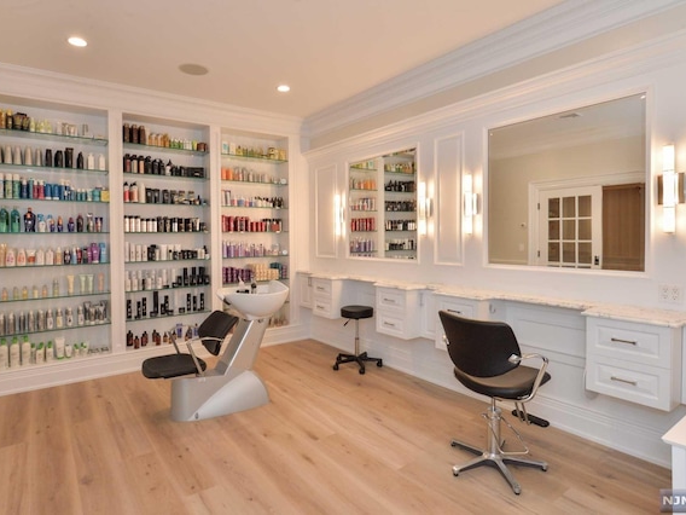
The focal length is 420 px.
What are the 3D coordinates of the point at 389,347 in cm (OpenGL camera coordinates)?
(50, -97, -449)

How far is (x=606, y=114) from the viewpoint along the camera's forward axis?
2.86 metres

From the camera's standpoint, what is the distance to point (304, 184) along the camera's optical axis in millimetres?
5693

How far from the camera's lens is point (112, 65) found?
370cm

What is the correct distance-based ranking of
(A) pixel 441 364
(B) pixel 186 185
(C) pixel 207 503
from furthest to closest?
(B) pixel 186 185, (A) pixel 441 364, (C) pixel 207 503

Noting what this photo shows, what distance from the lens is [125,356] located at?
4321mm

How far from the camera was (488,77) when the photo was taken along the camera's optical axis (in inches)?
138

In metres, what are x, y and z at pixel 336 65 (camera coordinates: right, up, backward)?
(-0.06, 1.77, -3.85)

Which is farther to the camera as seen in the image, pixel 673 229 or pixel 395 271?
pixel 395 271

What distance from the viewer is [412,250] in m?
4.22

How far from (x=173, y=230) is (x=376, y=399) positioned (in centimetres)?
294

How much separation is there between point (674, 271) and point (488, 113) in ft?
5.79

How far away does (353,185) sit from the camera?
493cm

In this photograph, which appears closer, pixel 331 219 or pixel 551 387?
pixel 551 387

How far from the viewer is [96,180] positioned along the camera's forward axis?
14.3 ft

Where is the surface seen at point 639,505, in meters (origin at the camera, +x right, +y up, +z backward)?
(1.52, -1.27, -2.18)

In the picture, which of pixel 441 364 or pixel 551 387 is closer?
pixel 551 387

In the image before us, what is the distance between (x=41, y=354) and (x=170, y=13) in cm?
334

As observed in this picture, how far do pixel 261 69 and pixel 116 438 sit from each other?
3.30m

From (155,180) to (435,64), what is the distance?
128 inches

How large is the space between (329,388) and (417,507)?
5.74 feet

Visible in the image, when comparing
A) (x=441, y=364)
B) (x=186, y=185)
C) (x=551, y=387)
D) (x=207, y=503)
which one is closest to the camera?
(x=207, y=503)

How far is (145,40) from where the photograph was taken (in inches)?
127
